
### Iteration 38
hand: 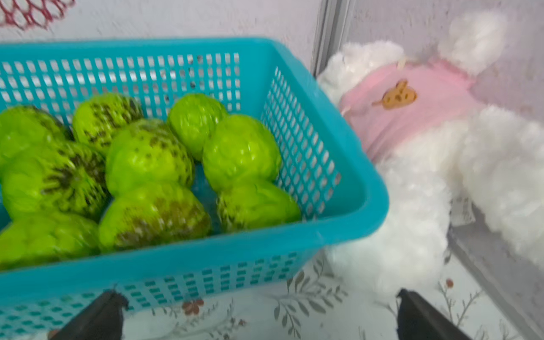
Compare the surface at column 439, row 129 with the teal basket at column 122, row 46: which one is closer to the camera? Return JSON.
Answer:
{"value": "surface at column 439, row 129"}
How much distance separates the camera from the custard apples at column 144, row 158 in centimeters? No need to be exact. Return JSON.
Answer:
{"value_cm": 22}
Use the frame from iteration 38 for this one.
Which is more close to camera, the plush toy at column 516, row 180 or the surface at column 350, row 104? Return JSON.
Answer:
{"value": "plush toy at column 516, row 180"}
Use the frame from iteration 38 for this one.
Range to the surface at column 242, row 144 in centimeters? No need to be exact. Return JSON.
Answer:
{"value_cm": 24}

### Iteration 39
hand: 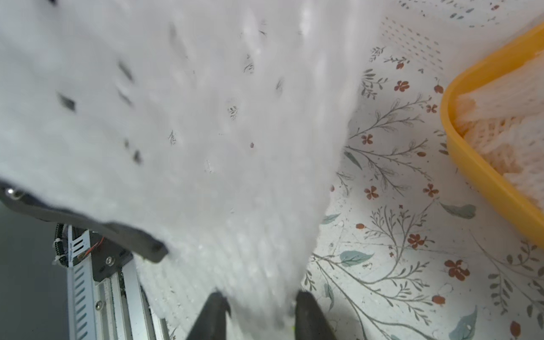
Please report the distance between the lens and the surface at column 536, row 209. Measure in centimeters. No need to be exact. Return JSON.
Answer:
{"value_cm": 20}
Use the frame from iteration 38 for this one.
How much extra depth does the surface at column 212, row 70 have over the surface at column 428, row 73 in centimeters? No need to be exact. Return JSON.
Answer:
{"value_cm": 5}
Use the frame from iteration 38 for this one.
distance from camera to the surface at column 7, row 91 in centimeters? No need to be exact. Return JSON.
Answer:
{"value_cm": 28}
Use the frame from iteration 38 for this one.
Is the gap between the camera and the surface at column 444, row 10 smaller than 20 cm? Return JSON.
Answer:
{"value": false}
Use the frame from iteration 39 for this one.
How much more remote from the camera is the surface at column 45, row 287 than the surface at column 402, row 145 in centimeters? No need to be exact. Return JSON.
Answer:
{"value_cm": 11}
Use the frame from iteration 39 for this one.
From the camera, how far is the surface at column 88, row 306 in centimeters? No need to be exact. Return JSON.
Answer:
{"value_cm": 38}
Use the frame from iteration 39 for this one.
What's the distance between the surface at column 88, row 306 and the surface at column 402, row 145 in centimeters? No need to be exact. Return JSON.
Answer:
{"value_cm": 44}
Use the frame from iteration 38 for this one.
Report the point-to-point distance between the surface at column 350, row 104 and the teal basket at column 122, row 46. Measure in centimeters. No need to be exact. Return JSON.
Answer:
{"value_cm": 26}
